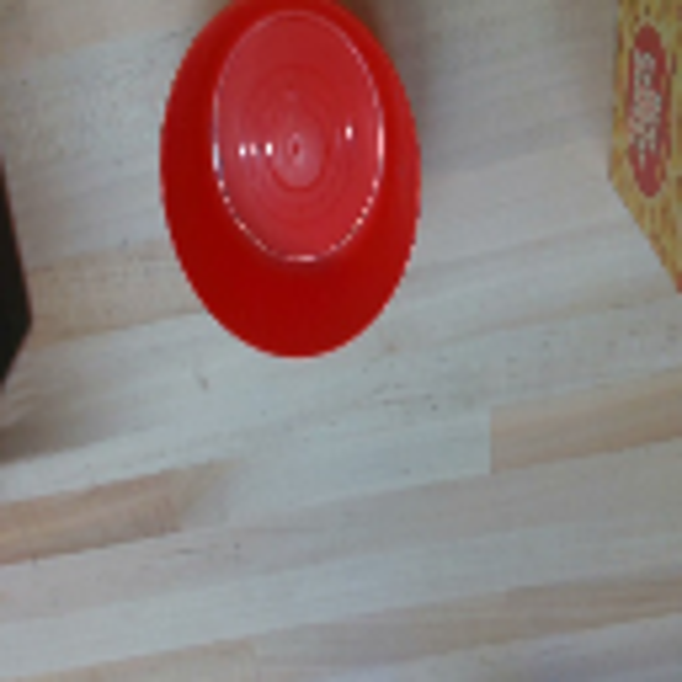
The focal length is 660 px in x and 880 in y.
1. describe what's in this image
An upside-down red bowl sits on a light wooden surface, with part of a yellow and red package at the right edge and a dark object at the left edge.
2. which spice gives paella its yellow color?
Saffron
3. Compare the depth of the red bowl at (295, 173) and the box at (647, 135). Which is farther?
red bowl
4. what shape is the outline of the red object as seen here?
Oval
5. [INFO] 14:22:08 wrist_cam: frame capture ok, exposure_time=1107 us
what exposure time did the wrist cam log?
1107 us
